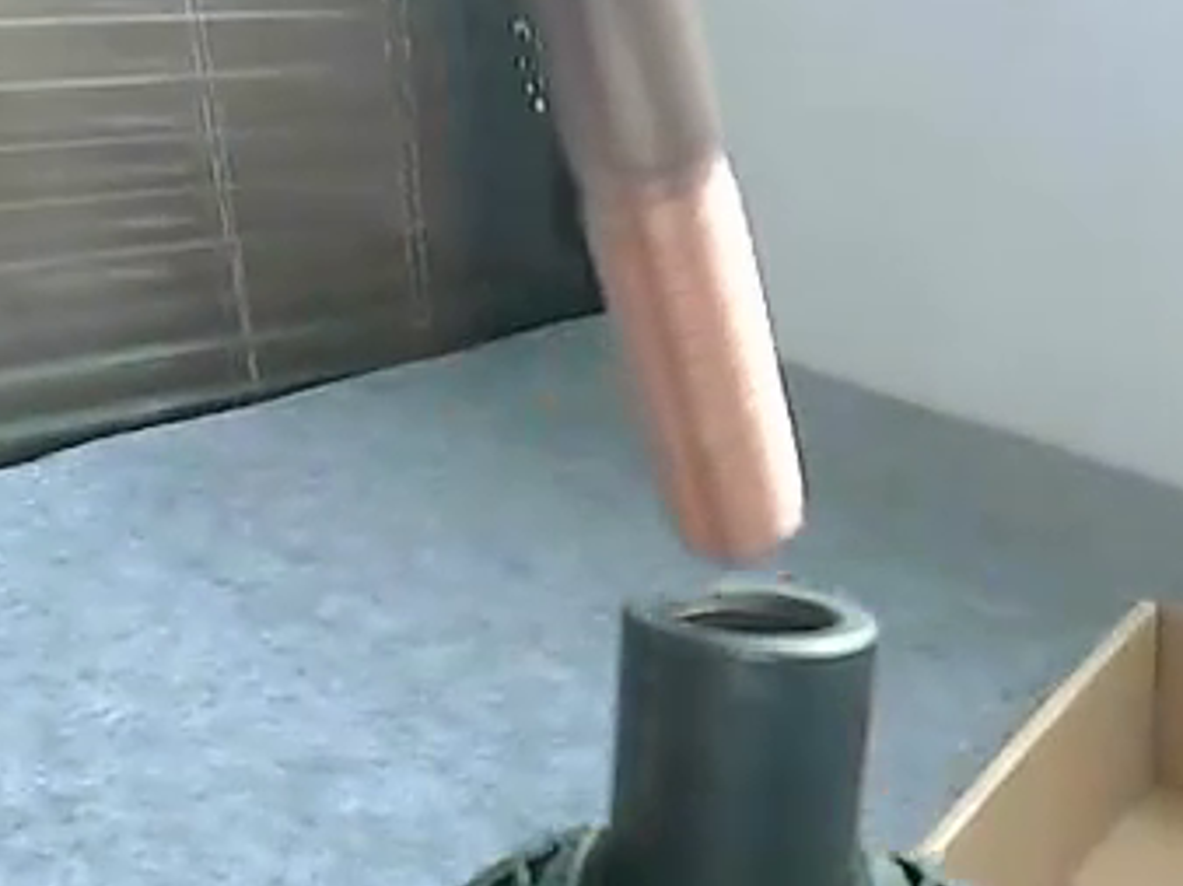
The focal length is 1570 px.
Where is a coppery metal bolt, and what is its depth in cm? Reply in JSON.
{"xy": [656, 190], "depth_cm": 10.5}
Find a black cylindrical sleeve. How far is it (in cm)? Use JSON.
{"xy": [747, 786], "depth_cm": 10.4}
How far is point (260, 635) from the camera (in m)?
0.493
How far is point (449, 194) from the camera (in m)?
0.748
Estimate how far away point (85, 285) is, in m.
0.664
